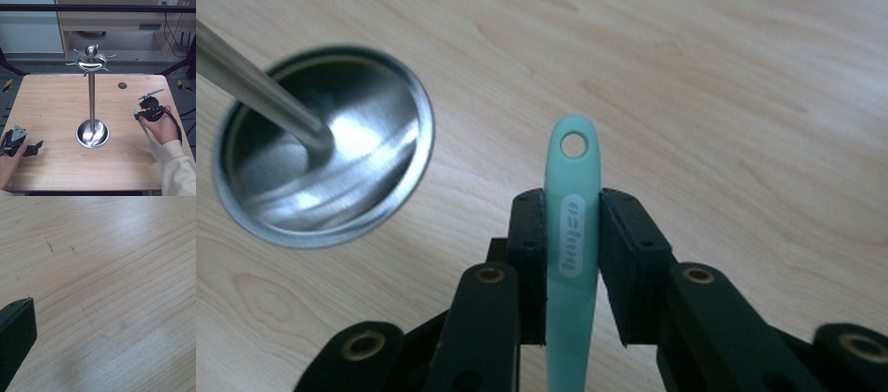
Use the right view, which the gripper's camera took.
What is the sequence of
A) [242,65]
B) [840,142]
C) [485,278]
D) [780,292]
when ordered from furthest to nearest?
[840,142] > [780,292] > [242,65] > [485,278]

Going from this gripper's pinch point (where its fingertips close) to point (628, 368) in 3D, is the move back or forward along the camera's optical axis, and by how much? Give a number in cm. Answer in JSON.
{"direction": "forward", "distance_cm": 8.6}

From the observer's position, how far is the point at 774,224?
21.9 cm

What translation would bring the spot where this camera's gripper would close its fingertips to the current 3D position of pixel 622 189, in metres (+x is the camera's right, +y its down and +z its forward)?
(0.043, -0.011, 0.115)

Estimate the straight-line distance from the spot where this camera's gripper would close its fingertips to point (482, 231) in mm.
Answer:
119

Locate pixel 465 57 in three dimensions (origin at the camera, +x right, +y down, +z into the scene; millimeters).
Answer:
(-54, -99, 255)

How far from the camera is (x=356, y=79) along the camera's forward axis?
24.8 cm

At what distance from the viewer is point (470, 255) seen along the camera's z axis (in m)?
0.217

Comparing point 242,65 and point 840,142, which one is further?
point 840,142

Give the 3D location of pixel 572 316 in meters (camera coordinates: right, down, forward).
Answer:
(0.010, 0.038, 0.113)

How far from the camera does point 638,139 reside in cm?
23.6

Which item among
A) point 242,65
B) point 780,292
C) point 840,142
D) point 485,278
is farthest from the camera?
point 840,142

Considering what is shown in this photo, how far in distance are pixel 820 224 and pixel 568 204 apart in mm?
203

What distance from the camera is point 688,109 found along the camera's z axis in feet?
0.793

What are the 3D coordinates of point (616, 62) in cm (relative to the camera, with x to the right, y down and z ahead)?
(5.3, -9.4, 25.2)

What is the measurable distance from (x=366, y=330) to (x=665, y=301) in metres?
0.056

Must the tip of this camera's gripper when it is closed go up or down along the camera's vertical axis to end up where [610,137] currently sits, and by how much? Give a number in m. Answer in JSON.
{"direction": "up", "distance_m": 0.045}

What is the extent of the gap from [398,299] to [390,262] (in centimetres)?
2.3

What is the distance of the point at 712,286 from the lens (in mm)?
66

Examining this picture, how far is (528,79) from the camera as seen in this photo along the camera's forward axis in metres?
0.250

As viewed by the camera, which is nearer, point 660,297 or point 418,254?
point 660,297

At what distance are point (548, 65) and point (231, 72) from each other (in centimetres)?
17.8

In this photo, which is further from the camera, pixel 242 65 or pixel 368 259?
pixel 368 259

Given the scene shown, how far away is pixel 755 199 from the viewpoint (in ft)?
0.734

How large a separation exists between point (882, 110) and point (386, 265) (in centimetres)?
34.1

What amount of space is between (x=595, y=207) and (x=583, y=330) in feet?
0.137

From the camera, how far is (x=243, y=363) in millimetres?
201
